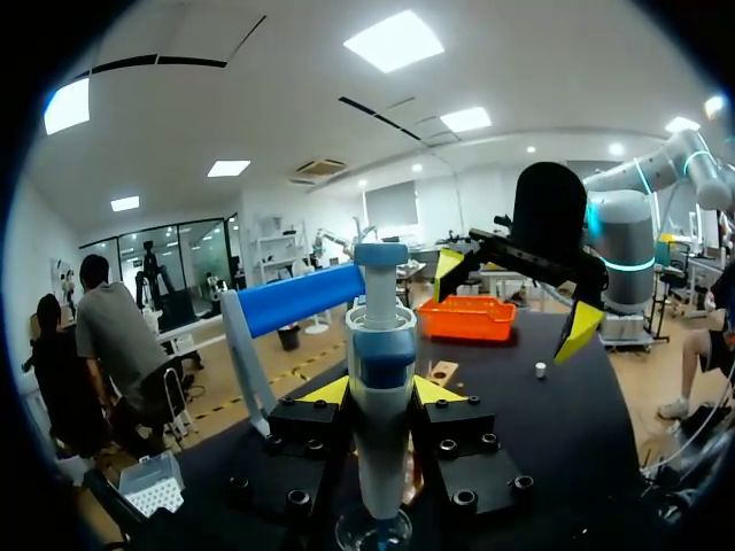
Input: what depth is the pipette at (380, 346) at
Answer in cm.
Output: The depth is 8.3 cm.
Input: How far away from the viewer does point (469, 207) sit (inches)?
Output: About 194.6 in.
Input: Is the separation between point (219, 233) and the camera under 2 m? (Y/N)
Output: N
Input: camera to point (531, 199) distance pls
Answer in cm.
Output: The depth is 17.2 cm.
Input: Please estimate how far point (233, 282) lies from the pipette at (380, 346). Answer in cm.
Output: It comes to 614.6 cm.
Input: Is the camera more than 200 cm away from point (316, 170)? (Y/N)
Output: Y
